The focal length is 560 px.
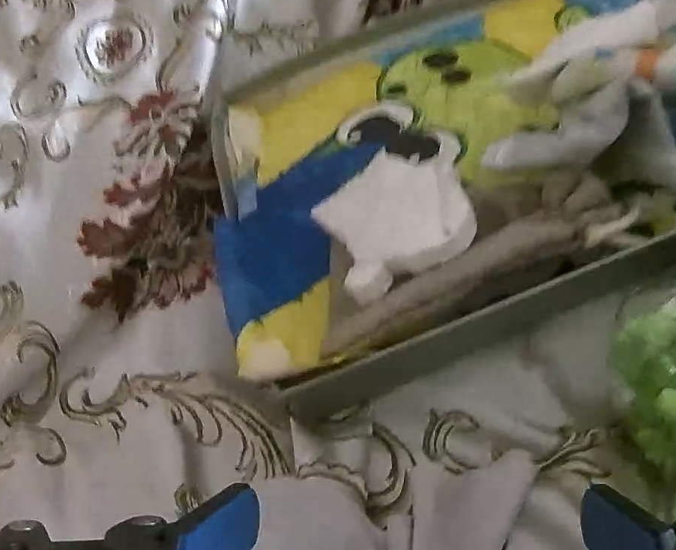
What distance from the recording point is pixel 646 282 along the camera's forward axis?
23.1cm

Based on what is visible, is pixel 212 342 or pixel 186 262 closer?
pixel 212 342

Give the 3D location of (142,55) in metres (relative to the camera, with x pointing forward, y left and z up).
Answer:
(0.397, 0.155, 0.173)

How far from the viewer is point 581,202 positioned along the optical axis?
0.739ft

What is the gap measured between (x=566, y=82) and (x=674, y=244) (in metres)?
0.089

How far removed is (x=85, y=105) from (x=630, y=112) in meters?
0.361

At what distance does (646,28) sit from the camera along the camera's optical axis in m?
0.223

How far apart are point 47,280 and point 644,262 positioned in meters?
0.329

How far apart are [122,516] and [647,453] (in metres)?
0.230

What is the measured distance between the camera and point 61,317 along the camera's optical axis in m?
0.306

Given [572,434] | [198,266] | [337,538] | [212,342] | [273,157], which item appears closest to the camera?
[337,538]

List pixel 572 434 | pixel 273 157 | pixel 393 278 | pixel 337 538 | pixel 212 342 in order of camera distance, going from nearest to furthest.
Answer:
pixel 337 538 → pixel 572 434 → pixel 393 278 → pixel 212 342 → pixel 273 157

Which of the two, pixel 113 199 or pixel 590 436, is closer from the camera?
pixel 590 436

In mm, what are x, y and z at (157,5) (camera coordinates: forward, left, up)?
(416, 157, 228)

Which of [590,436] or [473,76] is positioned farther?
[473,76]

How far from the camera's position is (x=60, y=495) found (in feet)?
0.793

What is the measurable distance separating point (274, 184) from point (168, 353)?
0.130 m

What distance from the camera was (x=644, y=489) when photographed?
0.183 meters

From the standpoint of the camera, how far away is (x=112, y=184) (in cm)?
34.3

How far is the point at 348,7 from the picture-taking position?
454 millimetres

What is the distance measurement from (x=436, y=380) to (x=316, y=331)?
0.188ft

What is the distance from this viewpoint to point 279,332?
24.7 cm

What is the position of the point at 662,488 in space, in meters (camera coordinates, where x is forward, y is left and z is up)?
(0.177, -0.123, -0.080)
